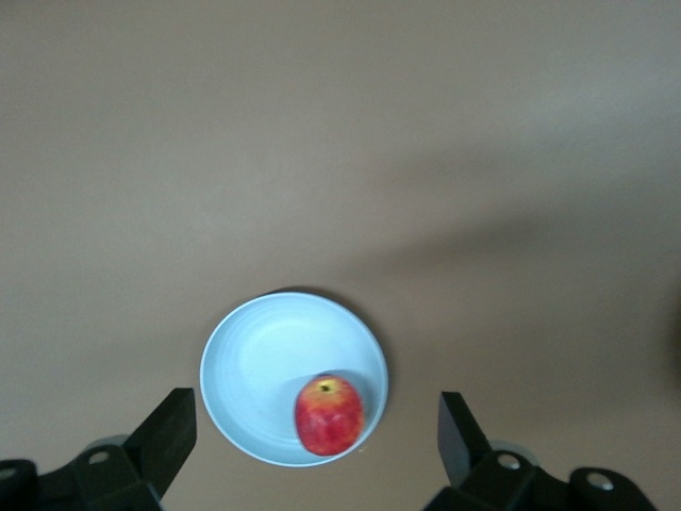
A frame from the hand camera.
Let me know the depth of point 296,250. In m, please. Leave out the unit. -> 0.434
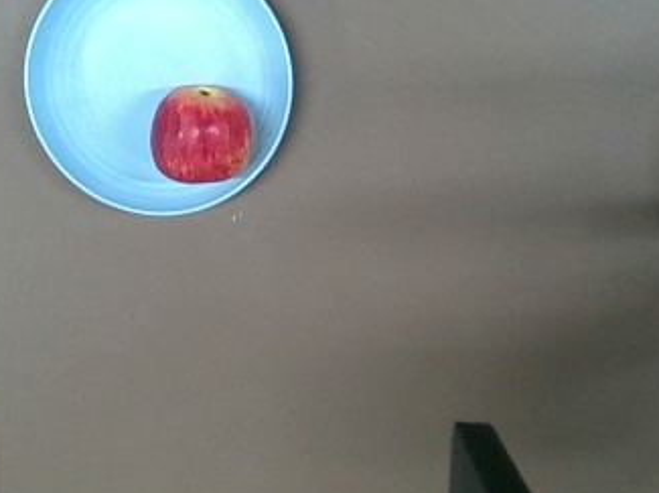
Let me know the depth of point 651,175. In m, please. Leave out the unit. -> 0.623
